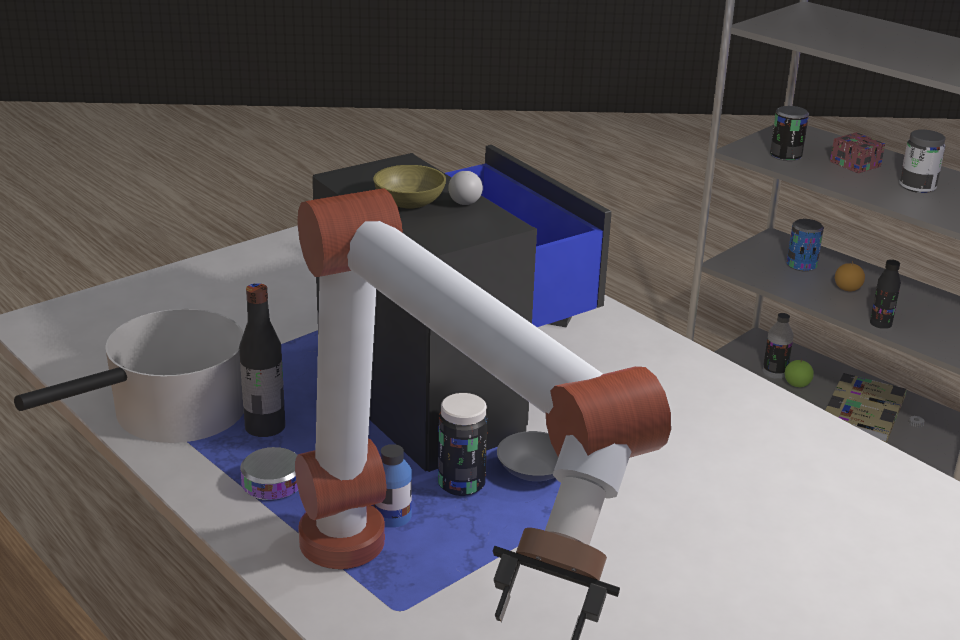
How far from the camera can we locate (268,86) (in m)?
4.94

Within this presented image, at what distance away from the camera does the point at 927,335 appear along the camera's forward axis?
9.546ft

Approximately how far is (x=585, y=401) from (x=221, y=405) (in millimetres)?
837

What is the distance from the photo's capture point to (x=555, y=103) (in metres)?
5.00

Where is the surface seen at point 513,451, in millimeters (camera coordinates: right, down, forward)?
(48, 189, 1888)

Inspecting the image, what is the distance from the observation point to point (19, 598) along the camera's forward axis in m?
1.48

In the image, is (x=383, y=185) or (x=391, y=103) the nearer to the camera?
(x=383, y=185)

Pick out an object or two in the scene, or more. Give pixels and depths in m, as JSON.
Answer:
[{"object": "bottle", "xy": [396, 487], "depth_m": 1.715}, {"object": "jar", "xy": [462, 444], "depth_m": 1.763}]

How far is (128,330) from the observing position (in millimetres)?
1982

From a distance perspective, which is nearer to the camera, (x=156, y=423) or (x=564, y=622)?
(x=564, y=622)

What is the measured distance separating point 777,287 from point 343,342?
5.968ft

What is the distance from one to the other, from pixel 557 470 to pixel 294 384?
89.4 centimetres

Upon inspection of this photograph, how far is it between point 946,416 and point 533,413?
1570 millimetres

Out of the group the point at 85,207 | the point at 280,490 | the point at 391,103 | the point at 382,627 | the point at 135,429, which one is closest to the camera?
the point at 382,627

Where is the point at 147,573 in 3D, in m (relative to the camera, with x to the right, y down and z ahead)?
(-0.661, 0.504, 2.605)

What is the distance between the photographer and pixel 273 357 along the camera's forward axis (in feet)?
6.13

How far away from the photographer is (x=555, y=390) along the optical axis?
1.26m

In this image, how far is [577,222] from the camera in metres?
1.91
